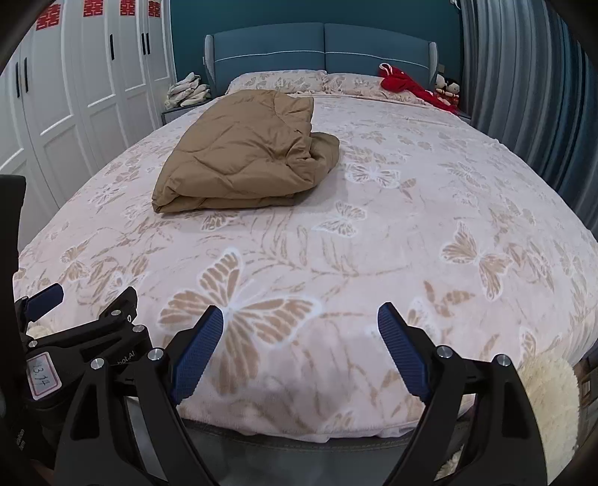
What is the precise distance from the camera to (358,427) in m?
0.135

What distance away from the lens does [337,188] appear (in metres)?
0.355

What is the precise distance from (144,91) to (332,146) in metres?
1.817

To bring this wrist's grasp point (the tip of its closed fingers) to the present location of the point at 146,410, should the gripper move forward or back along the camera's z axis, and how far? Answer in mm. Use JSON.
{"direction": "back", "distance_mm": 87}

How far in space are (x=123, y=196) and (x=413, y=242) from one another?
54.3 centimetres

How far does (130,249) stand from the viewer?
261 mm

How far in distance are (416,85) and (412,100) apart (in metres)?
0.170

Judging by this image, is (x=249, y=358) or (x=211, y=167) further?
(x=211, y=167)

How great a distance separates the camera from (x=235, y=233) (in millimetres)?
283

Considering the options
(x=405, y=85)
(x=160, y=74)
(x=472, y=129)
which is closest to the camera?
(x=472, y=129)

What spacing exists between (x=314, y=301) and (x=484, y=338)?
0.181 meters

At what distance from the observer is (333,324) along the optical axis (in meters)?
0.190

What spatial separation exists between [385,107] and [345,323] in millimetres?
1204

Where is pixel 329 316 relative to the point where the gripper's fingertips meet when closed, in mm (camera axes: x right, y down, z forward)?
(26, 29, 67)

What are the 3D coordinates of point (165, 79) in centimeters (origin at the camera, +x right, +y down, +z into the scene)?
(-121.0, -147.0, 141.8)

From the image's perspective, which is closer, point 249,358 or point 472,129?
point 249,358

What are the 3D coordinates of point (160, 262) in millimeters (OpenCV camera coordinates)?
(-172, 24, 246)

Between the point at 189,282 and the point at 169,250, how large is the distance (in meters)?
0.070

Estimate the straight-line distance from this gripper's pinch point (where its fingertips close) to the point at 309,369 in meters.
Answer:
0.073

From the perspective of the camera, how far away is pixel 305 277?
229mm

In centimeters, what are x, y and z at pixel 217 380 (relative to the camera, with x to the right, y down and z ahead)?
(-6.8, 11.4, 15.7)

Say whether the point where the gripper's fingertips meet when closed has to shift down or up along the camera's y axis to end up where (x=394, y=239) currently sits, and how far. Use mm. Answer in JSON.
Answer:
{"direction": "up", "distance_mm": 40}

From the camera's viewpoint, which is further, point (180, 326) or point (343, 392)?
point (180, 326)

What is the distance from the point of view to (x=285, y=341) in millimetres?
180

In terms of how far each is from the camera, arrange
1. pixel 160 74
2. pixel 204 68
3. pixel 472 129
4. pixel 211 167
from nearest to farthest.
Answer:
1. pixel 211 167
2. pixel 472 129
3. pixel 160 74
4. pixel 204 68

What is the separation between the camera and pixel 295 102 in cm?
37.3

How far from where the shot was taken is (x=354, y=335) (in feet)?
0.595
